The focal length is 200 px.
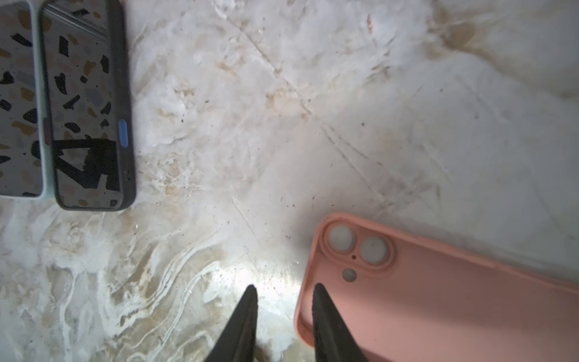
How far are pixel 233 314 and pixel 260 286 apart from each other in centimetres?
5.9

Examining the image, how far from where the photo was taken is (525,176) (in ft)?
0.309

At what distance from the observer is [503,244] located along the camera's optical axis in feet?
0.319

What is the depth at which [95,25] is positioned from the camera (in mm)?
141

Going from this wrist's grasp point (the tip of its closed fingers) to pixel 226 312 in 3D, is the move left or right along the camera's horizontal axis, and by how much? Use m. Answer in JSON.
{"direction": "left", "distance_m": 0.039}

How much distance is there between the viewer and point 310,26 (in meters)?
0.116

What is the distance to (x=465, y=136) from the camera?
99 mm

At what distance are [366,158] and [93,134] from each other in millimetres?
188

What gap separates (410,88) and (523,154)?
2.27 inches

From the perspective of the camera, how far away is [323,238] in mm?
118

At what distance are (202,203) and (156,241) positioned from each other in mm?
49

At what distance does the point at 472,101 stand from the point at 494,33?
29 mm

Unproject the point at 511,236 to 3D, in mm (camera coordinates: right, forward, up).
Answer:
(108, 97, -26)

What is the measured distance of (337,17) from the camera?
11.2 cm

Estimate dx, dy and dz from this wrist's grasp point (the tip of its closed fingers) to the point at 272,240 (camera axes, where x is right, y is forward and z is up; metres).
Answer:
(-0.007, 0.032, 0.015)

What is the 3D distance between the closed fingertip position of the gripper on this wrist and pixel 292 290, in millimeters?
34

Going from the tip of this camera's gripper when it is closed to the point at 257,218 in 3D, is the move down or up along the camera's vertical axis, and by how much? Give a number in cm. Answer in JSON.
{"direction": "up", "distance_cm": 2.7}

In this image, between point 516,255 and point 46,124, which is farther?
point 46,124

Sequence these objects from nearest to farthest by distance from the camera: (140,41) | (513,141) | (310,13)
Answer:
(513,141) → (310,13) → (140,41)

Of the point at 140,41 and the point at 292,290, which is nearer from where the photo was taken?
the point at 292,290

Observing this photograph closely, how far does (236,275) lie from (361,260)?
80mm

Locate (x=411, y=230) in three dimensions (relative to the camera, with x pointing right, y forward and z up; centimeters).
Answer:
(6.6, 10.7, -2.5)

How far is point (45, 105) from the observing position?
0.159m

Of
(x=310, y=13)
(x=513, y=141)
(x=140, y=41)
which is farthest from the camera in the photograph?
(x=140, y=41)

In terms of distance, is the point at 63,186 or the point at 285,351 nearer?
the point at 285,351

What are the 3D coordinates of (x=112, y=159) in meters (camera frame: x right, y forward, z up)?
(-0.122, 0.143, 0.013)

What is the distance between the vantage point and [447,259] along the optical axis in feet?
0.337
